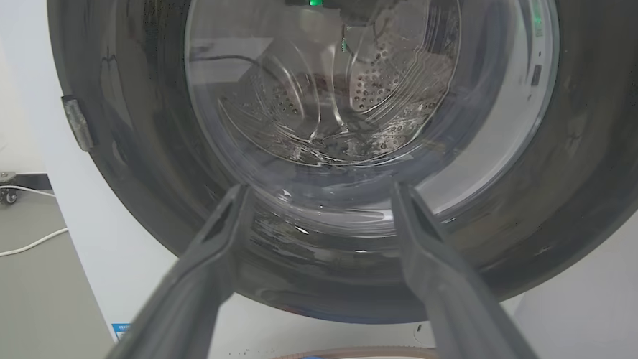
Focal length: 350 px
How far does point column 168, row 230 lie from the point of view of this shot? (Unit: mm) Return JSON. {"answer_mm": 352}
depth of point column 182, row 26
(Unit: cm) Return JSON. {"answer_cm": 29.6}
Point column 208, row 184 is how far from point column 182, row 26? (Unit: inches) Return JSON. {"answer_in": 5.7}
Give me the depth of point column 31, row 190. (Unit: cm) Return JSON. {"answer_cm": 91.8}
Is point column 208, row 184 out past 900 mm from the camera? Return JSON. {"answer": false}
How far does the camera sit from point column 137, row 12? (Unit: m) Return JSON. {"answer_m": 0.270}
